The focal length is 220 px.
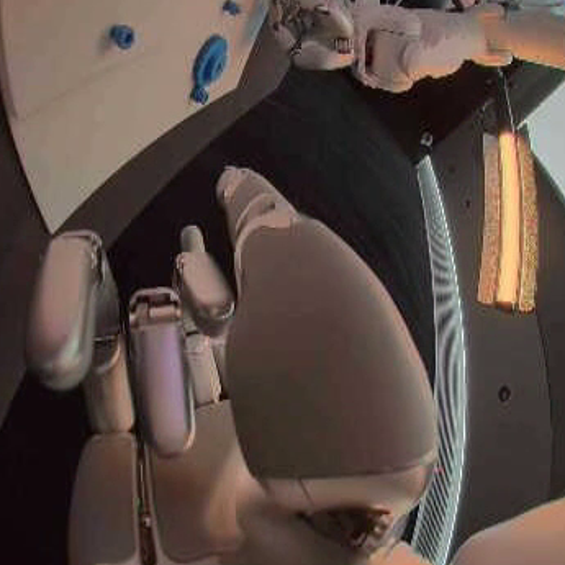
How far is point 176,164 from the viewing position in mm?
353

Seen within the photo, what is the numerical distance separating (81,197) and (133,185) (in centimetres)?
10.6

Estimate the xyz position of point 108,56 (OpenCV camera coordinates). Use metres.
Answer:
(-0.126, -0.136, 0.096)

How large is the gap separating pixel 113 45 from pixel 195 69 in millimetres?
137

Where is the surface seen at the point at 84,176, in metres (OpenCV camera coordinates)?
(-0.189, -0.081, 0.147)

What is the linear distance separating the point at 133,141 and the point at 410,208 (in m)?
2.25

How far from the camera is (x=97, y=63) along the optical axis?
9.0 cm

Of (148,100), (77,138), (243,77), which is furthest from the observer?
(243,77)

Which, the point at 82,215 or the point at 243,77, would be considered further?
the point at 243,77

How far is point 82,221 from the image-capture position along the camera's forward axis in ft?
0.60

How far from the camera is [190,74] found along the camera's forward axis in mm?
212

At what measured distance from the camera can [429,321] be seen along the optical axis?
1.60 meters

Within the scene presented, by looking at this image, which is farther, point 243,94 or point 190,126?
point 243,94

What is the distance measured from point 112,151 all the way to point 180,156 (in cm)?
20.2

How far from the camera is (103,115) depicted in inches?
5.10

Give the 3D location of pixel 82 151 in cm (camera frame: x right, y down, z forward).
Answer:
(-17.4, -9.2, 12.9)

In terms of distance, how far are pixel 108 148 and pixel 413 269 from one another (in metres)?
1.92

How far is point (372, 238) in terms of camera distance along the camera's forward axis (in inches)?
55.24

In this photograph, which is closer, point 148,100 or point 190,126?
point 148,100

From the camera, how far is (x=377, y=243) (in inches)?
55.91

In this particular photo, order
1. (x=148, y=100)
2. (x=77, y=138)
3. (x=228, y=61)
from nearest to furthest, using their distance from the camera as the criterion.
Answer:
1. (x=77, y=138)
2. (x=148, y=100)
3. (x=228, y=61)

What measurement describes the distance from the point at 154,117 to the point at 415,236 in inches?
82.57

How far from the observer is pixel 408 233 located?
1735 millimetres
